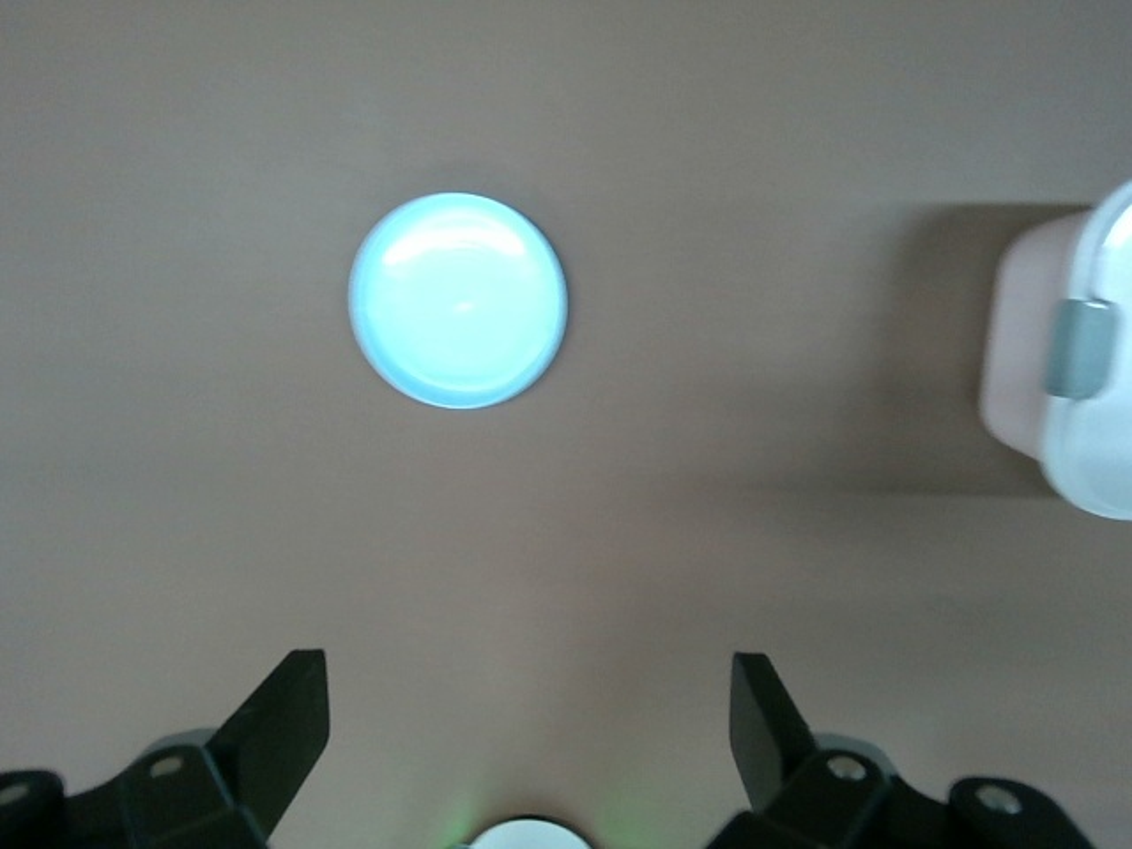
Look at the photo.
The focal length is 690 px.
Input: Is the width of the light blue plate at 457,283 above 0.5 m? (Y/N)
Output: N
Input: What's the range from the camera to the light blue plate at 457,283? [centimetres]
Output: about 60.2 cm
